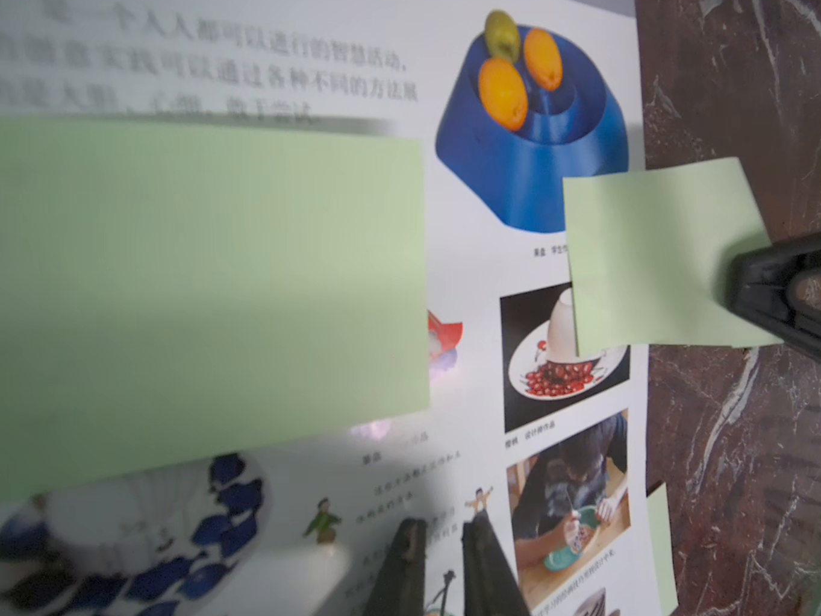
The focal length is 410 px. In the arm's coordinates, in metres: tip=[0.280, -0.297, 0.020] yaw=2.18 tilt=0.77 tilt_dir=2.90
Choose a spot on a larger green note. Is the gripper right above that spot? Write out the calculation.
Larger green note: pixel (146, 287)
Spot straight below the gripper: (431, 523)
Error right in the image: about -0.056 m
Error up in the image: about 0.053 m
Image right, in the arm's axes = (cos(yaw), sin(yaw)) = (cos(2.18), sin(2.18)) = (-0.572, 0.820)
Image up, in the arm's axes = (-sin(yaw), cos(yaw)) = (-0.820, -0.572)
Move = error right * image right + error up * image up = -0.056 * (-0.572, 0.820) + 0.053 * (-0.820, -0.572) = (-0.011, -0.076) m
Goal = tip + move = (0.280, -0.297) + (-0.011, -0.076) = (0.269, -0.373) m
Distance to move = sqrt((-0.011)^2 + (-0.076)^2) = 0.077 m
Lined up (within 0.02 m)? 0.077 >= 0.02, so no
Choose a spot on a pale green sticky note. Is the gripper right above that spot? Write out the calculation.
Pale green sticky note: pixel (660, 256)
Spot straight below the gripper: (431, 523)
Error right in the image: about 0.068 m
Error up in the image: about 0.063 m
Image right, in the arm's axes = (cos(yaw), sin(yaw)) = (cos(2.18), sin(2.18)) = (-0.572, 0.820)
Image up, in the arm's axes = (-sin(yaw), cos(yaw)) = (-0.820, -0.572)
Move = error right * image right + error up * image up = 0.068 * (-0.572, 0.820) + 0.063 * (-0.820, -0.572) = (-0.091, 0.020) m
Goal = tip + move = (0.280, -0.297) + (-0.091, 0.020) = (0.189, -0.277) m
Distance to move = sqrt((-0.091)^2 + 0.020^2) = 0.093 m
Lined up (within 0.02 m)? 0.093 >= 0.02, so no
